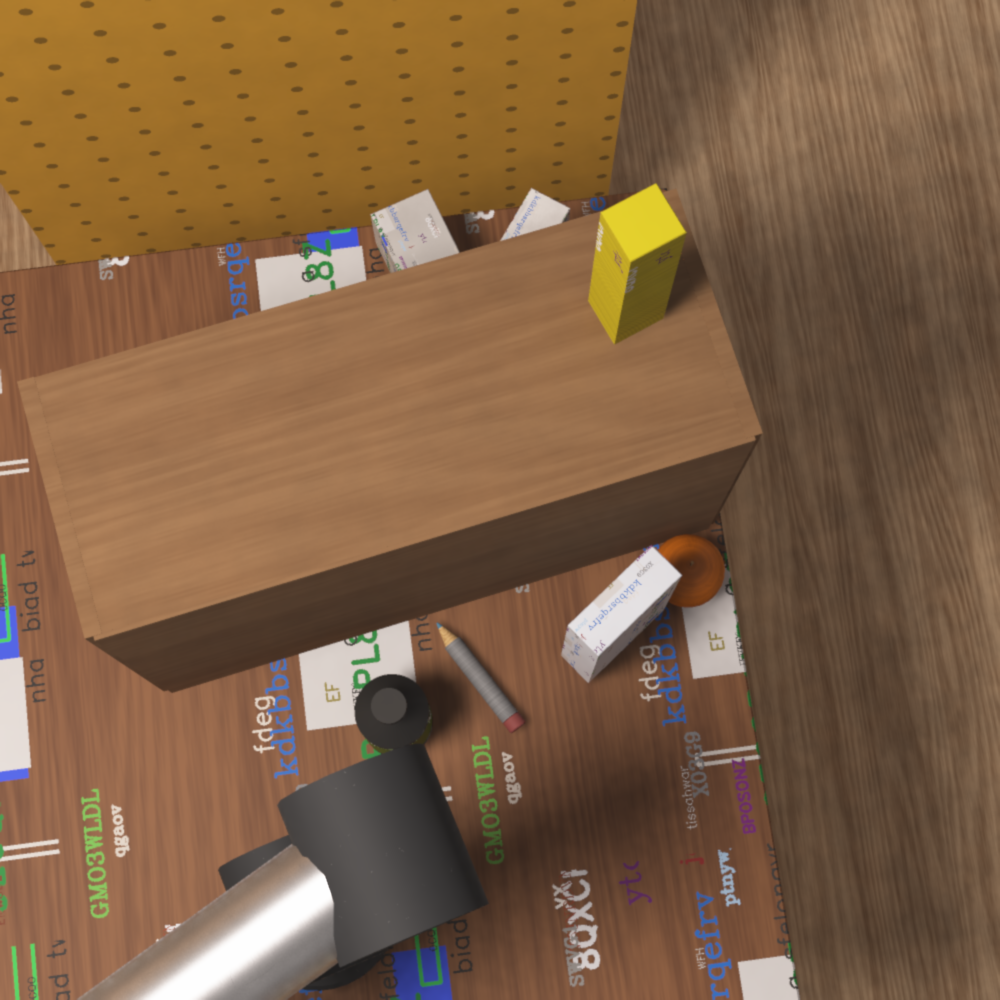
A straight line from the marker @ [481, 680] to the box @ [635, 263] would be 1.8 feet long.
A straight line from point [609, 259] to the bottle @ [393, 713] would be 1.5 feet long.
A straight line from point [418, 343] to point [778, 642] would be 4.0 feet long.
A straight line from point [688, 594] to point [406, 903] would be 1.9 feet long.
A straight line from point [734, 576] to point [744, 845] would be 3.0 feet long.
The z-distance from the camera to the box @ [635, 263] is 4.1 feet.
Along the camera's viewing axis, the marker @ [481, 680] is 5.5 feet out.
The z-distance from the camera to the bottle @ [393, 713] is 5.1 feet.
